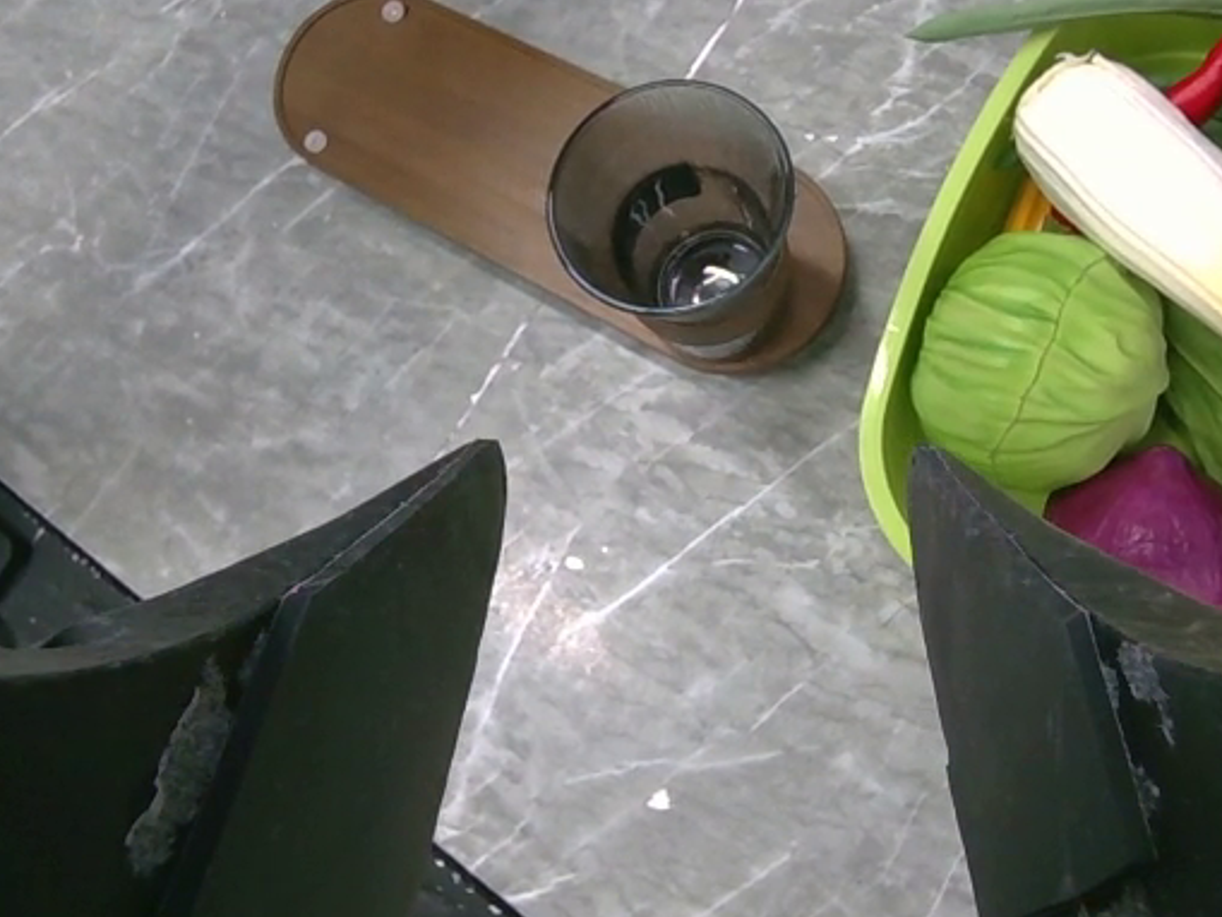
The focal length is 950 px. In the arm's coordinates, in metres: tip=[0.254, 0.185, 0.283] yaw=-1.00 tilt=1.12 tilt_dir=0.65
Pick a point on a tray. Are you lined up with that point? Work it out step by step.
Tray: pixel (973, 200)
Spot straight below the gripper: (828, 537)
Error right in the picture ≈ 0.062 m
Error up in the picture ≈ 0.125 m
Picture right, in the arm's axes = (cos(yaw), sin(yaw)) = (cos(-1.00), sin(-1.00)) = (0.540, -0.841)
Picture up, in the arm's axes = (-sin(yaw), cos(yaw)) = (0.841, 0.540)
Move = error right × picture right + error up × picture up = 0.062 × (0.540, -0.841) + 0.125 × (0.841, 0.540) = (0.139, 0.015) m
Goal = tip + move = (0.254, 0.185) + (0.139, 0.015) = (0.393, 0.200) m
Length of the move = √(0.139² + 0.015²) = 0.140 m
Lined up (within 0.02 m)? 0.140 ≥ 0.02, so no
